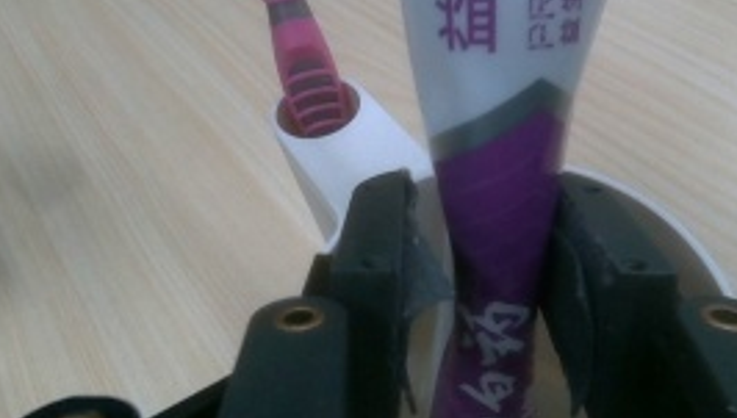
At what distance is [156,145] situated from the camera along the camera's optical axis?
11.33 inches

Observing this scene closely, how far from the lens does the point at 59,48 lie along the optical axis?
0.35 m

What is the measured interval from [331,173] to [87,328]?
15.2cm

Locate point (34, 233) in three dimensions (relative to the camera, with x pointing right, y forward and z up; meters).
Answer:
(-0.140, 0.267, -0.010)

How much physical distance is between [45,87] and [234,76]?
104 mm

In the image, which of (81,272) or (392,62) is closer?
(81,272)

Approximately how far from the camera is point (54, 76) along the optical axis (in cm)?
33.4

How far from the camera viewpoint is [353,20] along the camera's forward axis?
0.32m

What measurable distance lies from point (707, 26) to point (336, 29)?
7.30 inches

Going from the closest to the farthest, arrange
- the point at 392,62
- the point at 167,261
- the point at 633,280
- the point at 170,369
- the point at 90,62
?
the point at 633,280 < the point at 170,369 < the point at 167,261 < the point at 392,62 < the point at 90,62

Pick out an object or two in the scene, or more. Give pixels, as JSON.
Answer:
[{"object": "white cup", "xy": [669, 236]}]

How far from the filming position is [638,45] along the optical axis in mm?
271

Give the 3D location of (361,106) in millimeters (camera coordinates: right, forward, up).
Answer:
(-1, 137, 23)

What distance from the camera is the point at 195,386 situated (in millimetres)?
211

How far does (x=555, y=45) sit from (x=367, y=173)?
1.86 inches

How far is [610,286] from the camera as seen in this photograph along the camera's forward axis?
73 mm

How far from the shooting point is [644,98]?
0.825 ft

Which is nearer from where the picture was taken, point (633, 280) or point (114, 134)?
point (633, 280)
